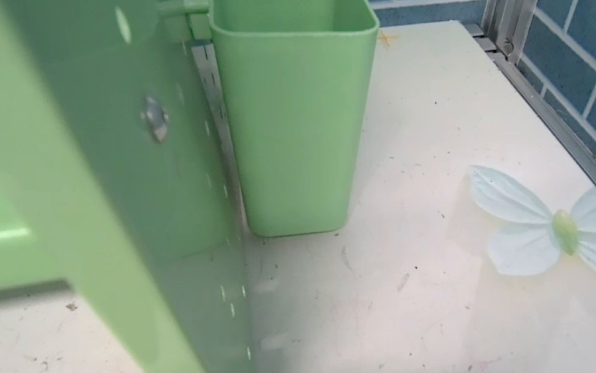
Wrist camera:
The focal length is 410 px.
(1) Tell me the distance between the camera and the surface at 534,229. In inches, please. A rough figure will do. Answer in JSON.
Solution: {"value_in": 9}
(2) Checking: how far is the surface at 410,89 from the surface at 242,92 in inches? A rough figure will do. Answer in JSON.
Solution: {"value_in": 8}
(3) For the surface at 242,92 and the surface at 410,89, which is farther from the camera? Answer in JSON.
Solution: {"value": "surface at 410,89"}
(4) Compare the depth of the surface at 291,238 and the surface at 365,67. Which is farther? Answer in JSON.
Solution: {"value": "surface at 291,238"}
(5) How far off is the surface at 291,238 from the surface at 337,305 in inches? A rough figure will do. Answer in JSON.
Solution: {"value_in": 2}
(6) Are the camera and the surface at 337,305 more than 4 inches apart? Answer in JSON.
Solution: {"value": true}
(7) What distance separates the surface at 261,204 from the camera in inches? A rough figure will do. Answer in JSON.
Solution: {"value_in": 8}
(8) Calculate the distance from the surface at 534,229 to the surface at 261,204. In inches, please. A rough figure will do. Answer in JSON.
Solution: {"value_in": 6}
